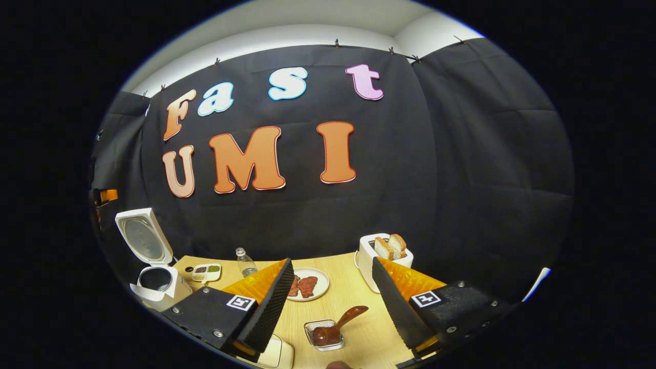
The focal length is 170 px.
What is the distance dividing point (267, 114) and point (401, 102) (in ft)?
2.29

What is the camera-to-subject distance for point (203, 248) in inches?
25.76

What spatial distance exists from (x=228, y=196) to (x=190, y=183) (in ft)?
0.82

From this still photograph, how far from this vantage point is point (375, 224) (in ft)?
2.58

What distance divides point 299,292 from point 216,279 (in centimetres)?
38.6

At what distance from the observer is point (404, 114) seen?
2.414ft

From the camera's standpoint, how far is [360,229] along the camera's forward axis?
779 mm

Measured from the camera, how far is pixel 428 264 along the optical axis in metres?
0.78

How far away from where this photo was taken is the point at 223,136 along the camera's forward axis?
2.052ft

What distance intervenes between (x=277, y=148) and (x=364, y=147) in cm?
39.4

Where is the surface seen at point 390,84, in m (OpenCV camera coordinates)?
(0.342, -0.654, 0.708)

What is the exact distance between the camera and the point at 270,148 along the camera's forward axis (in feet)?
2.22

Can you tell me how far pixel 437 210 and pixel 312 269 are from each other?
72.9 cm

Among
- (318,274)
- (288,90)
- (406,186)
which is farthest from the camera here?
(406,186)

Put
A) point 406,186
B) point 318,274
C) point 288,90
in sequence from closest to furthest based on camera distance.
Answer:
point 318,274 → point 288,90 → point 406,186

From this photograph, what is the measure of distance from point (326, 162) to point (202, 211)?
683mm

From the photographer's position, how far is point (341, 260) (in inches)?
26.12

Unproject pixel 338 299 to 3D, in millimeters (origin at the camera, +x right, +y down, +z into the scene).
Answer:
(30, 415, 423)

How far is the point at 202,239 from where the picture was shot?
65.2 centimetres

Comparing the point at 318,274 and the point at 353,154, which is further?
the point at 353,154

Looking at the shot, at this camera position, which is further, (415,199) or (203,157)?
(415,199)

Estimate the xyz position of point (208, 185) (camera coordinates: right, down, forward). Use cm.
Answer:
(-58.2, -1.4, 64.1)
